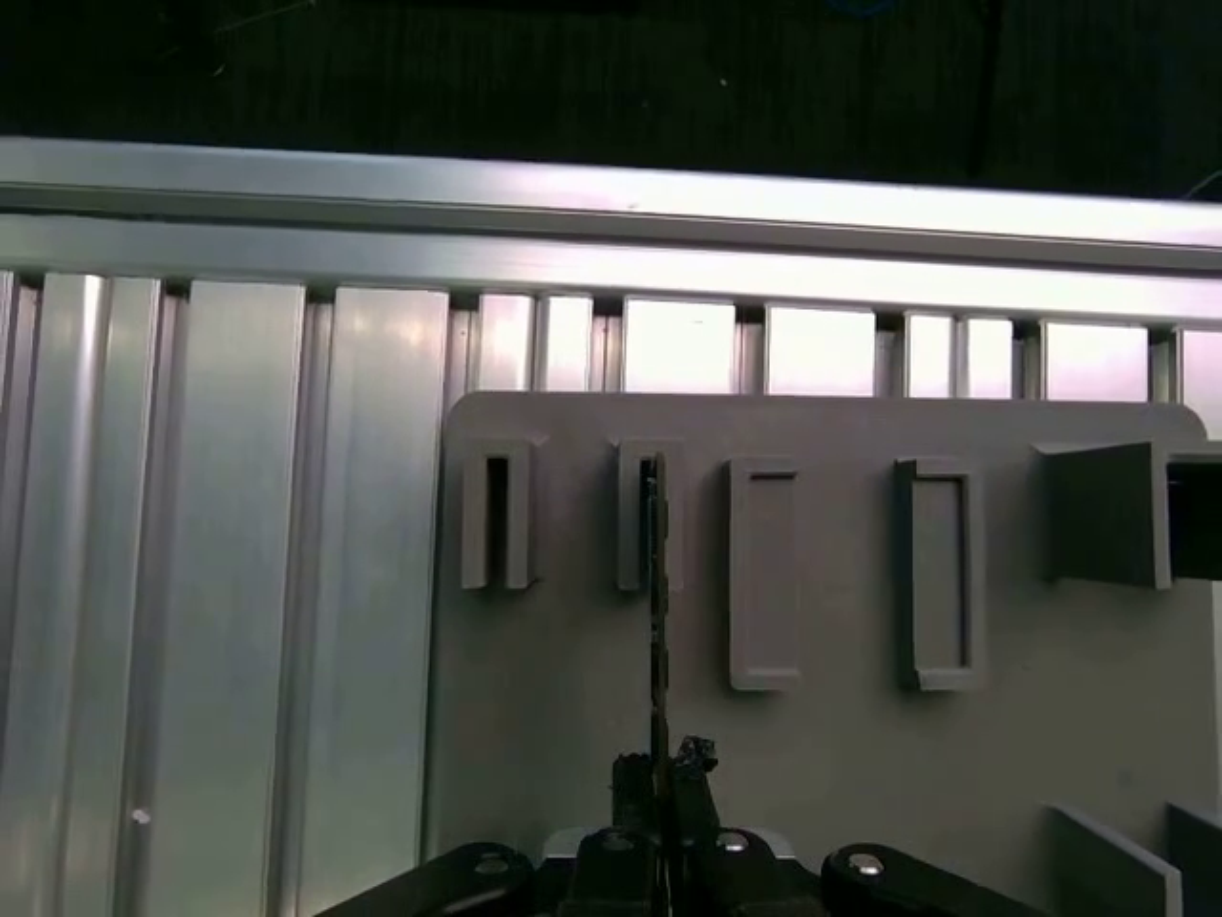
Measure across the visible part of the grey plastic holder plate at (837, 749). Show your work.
Actual size ~ 12.2 cm
Edge pixels: (820, 859), (830, 399)
Size in the image = sqrt((830 - 820)**2 + (859 - 399)**2) = 460 px
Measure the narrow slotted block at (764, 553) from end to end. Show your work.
Actual size ~ 5.7 cm
Edge pixels: (764, 459), (764, 690)
Size in the image = 690 - 459 = 231 px
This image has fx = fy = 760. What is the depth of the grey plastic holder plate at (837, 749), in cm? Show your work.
Distance from the camera = focal length * actual size / size in the image = 760 * 12.2 / 460 = 20.2 cm
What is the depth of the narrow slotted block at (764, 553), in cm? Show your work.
Distance from the camera = focal length * actual size / size in the image = 760 * 5.7 / 231 = 18.8 cm
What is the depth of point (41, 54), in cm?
98.8
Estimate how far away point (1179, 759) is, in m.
0.201
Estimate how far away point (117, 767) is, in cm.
19.8
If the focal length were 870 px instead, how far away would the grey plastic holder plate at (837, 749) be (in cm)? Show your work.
Distance from the camera = focal length * actual size / size in the image = 870 * 12.2 / 460 = 23.1 cm
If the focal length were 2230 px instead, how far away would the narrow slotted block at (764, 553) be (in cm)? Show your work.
Distance from the camera = focal length * actual size / size in the image = 2230 * 5.7 / 231 = 55.0 cm
